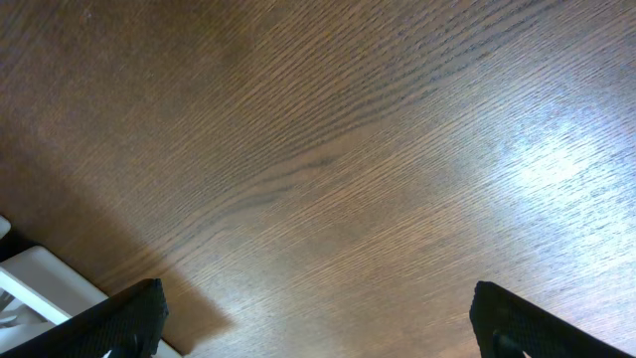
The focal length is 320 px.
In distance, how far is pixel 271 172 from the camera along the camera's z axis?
225 millimetres

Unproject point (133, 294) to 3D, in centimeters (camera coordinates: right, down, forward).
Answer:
(-4.6, 2.9, 8.0)

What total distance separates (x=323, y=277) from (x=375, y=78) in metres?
0.165

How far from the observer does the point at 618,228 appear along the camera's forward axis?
0.738ft

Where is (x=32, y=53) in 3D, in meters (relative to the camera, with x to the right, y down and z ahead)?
(-0.175, -0.077, 0.197)

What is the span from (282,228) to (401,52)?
0.484 feet

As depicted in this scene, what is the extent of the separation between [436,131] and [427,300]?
0.153 meters

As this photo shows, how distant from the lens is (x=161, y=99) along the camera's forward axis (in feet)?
0.674

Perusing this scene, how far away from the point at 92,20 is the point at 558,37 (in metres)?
0.261

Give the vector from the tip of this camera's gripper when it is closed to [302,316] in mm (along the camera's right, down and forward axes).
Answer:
(-11, 92, 200)

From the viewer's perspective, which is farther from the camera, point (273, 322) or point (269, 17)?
point (273, 322)

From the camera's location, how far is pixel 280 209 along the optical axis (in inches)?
9.42

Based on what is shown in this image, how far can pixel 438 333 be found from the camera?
293 millimetres

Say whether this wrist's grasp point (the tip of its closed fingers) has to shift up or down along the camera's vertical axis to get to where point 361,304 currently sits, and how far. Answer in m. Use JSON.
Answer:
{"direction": "down", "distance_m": 0.076}

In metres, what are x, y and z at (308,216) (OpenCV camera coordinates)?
(-0.005, 0.029, 0.240)

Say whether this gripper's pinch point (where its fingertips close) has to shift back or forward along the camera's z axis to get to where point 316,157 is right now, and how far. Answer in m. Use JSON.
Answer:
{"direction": "forward", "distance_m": 0.122}

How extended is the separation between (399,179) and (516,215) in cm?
8.8

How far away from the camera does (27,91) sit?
21.0cm

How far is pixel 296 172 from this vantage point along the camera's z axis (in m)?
0.223

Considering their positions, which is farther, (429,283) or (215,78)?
(429,283)

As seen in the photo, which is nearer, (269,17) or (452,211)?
(269,17)

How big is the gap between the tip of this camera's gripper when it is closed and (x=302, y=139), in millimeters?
131

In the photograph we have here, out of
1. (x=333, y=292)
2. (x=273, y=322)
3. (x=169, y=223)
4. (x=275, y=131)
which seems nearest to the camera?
(x=275, y=131)

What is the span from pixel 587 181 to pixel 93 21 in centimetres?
32.3

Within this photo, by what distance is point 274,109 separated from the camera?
20.3 centimetres

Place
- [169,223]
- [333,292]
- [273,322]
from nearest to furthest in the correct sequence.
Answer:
[169,223]
[333,292]
[273,322]

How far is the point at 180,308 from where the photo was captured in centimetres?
30.4
